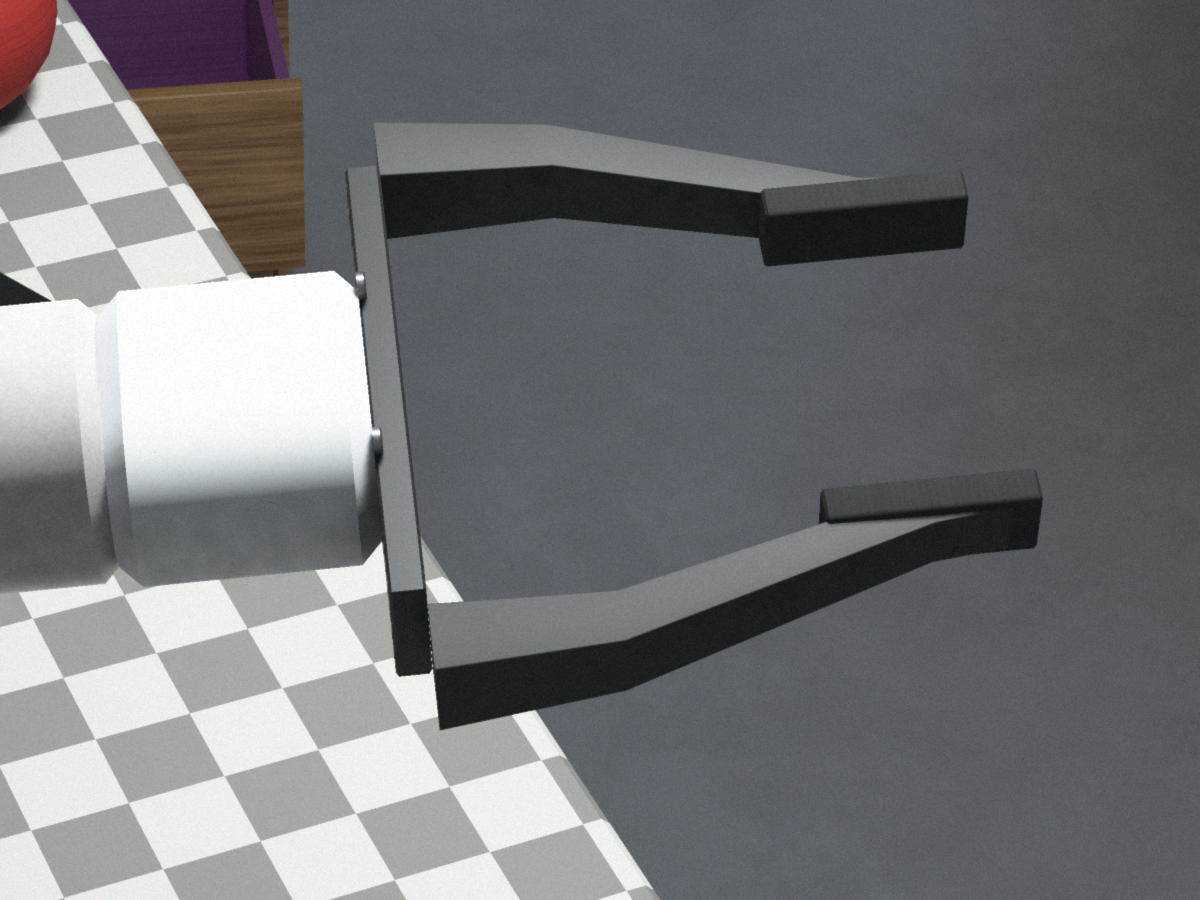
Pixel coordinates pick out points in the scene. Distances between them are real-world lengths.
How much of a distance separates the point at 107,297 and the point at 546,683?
355 mm

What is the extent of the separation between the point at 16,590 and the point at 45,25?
0.370 meters

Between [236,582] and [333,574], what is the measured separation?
22 mm

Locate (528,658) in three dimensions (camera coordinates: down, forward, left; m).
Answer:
(0.033, 0.588, 0.011)

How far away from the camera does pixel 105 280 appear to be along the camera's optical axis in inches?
36.53

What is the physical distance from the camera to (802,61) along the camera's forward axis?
270.0 centimetres

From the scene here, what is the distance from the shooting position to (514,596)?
2.219m

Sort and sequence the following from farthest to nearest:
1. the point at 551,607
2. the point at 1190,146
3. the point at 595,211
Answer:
1. the point at 1190,146
2. the point at 595,211
3. the point at 551,607

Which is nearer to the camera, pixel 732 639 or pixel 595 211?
pixel 732 639

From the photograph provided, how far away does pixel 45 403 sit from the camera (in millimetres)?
602

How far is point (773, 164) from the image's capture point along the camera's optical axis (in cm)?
65.6

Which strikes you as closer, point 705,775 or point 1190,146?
point 705,775

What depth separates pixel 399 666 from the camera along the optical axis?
606mm

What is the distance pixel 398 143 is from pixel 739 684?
1524 millimetres

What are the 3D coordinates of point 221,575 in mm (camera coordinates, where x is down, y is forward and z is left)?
(21, 617, 62)

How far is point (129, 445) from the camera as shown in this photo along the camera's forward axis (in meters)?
0.603

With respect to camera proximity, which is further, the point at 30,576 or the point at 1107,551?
the point at 1107,551

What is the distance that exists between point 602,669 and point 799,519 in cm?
169.6

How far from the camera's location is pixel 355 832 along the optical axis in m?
0.777

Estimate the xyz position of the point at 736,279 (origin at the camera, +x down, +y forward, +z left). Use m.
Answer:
(-0.113, 2.483, -0.091)

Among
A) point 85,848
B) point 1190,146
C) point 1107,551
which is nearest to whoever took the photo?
point 85,848

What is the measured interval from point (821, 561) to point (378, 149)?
0.382ft

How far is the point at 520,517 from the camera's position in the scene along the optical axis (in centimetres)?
227.7
